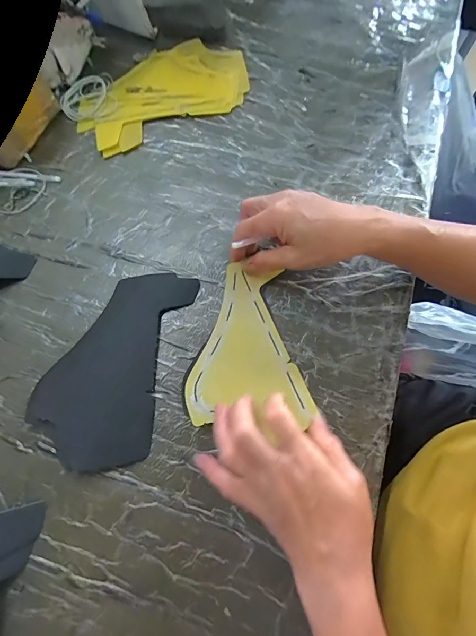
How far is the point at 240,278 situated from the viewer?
35.0cm

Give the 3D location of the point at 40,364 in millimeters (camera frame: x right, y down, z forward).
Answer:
(-194, 46, 333)

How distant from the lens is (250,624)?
265 millimetres

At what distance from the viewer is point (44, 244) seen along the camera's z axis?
1.225 ft

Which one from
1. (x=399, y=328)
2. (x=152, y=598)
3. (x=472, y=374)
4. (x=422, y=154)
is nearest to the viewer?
(x=152, y=598)

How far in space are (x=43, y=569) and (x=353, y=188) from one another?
0.47 meters

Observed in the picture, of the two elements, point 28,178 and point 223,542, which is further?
point 28,178

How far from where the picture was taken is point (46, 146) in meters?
0.41

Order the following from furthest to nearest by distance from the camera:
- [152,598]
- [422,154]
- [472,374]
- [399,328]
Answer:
[472,374] → [422,154] → [399,328] → [152,598]

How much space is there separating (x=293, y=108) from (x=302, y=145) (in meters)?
0.06

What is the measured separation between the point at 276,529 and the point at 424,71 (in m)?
0.54

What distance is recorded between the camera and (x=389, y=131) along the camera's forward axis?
406mm

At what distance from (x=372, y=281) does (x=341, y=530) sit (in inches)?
8.92

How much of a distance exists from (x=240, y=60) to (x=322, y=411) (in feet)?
1.46

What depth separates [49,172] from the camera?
40.0cm

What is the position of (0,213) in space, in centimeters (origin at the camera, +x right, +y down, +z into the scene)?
(-26.9, -11.9, 38.5)

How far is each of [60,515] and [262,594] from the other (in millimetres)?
179

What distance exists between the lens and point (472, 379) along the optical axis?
62.2 cm

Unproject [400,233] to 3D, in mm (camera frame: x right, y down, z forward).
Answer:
(136, -71, 284)

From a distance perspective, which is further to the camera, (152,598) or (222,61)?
(222,61)

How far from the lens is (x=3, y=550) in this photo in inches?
10.57

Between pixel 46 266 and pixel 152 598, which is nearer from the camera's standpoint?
pixel 152 598

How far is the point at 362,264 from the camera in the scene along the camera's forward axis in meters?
0.35
